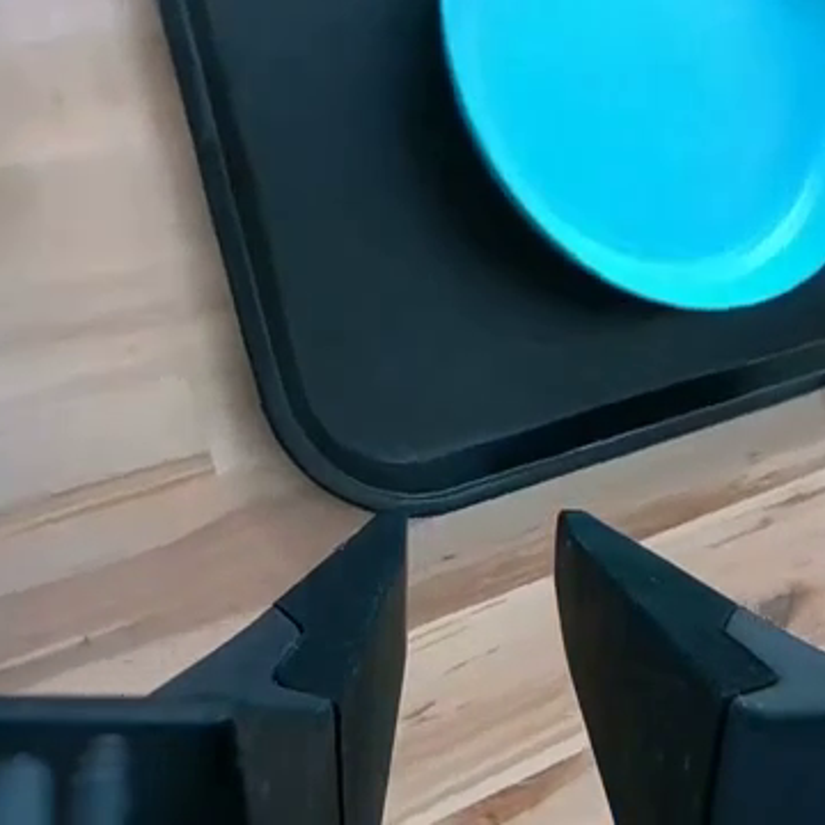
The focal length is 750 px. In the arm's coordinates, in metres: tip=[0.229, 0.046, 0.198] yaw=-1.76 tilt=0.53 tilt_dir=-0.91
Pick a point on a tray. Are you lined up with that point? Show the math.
Tray: at (466, 374)
Going straight down, the gripper lands at: (263, 485)
Offset right in the picture ≈ 0.089 m
Offset up in the picture ≈ 0.049 m
Picture right, in the arm's axes = (cos(yaw), sin(yaw)) = (cos(-1.76), sin(-1.76)) = (-0.188, -0.982)
Picture up, in the arm's axes = (-sin(yaw), cos(yaw)) = (0.982, -0.188)
Move = offset right * picture right + offset up * picture up = 0.089 * (-0.188, -0.982) + 0.049 * (0.982, -0.188) = (0.031, -0.097) m
New position = tip + move = (0.229, 0.046) + (0.031, -0.097) = (0.260, -0.051) m
Distance to move = sqrt(0.031^2 + (-0.097)^2) = 0.102 m
Lined up (within 0.02 m)? 0.102 >= 0.02, so no
